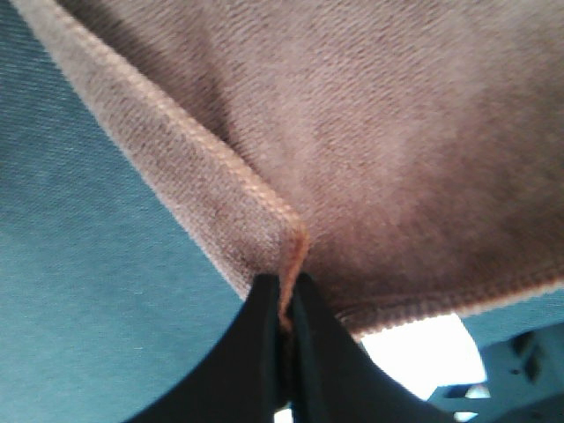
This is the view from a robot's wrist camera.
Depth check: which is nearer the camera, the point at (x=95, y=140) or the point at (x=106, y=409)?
The point at (x=95, y=140)
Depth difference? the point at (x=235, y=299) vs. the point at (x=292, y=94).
74 millimeters
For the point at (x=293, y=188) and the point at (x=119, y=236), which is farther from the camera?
The point at (x=119, y=236)
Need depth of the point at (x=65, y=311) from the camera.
220 millimeters
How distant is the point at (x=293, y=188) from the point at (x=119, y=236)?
89 millimeters
